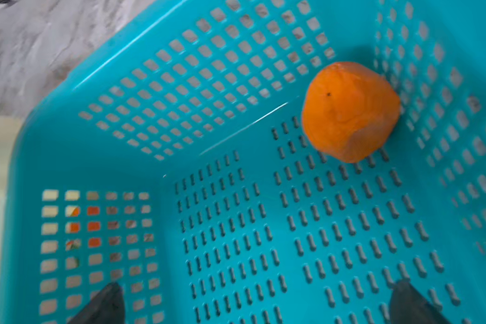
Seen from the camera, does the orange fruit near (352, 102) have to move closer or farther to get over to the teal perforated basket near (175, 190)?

farther

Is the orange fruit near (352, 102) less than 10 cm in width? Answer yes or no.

yes

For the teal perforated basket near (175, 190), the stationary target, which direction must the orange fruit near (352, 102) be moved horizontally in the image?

left

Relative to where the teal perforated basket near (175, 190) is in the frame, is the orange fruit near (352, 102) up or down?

up

